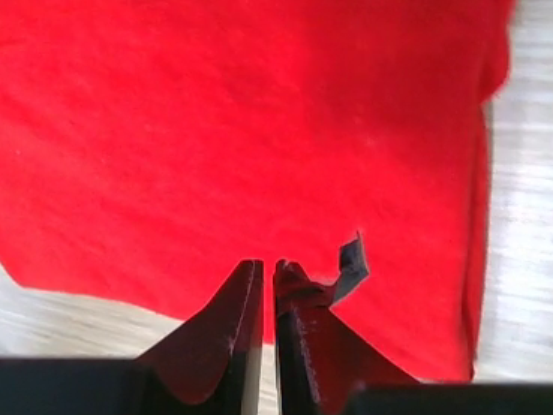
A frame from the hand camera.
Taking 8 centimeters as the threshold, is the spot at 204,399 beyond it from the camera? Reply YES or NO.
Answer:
NO
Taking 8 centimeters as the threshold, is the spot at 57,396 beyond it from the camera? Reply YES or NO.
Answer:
NO
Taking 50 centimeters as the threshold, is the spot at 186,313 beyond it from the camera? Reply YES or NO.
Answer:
NO
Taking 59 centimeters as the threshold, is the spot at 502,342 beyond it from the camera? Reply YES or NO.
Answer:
NO
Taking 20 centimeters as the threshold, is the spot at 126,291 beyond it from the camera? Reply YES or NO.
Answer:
YES
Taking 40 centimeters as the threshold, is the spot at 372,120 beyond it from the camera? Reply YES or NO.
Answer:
NO
